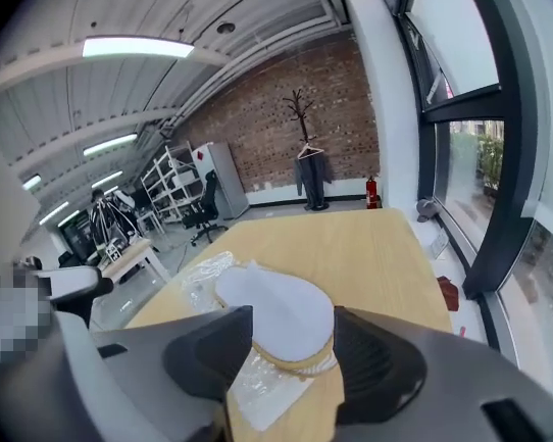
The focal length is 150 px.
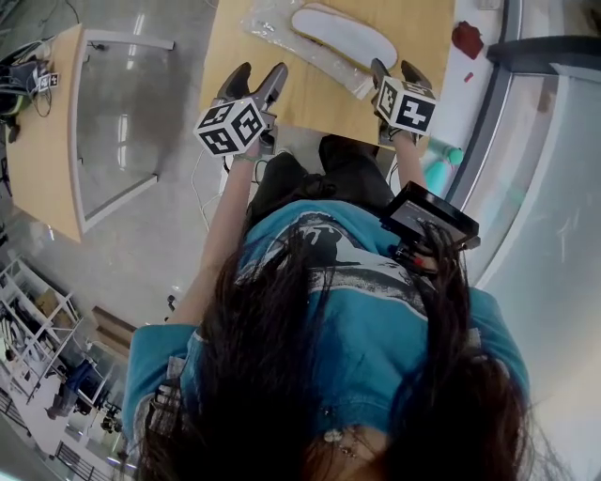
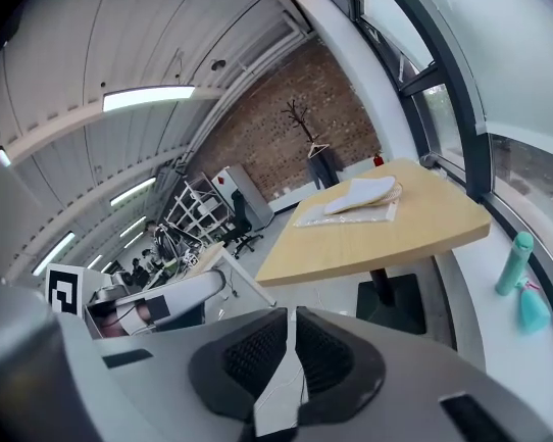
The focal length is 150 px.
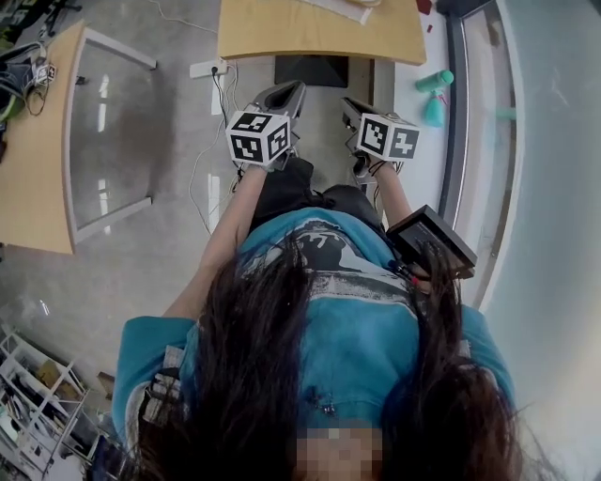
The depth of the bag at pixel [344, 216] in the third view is 0.45 metres.
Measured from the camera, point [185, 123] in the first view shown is 3.28 metres away.
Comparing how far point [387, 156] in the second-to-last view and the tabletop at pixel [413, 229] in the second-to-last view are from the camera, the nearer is the tabletop at pixel [413, 229] in the second-to-last view.
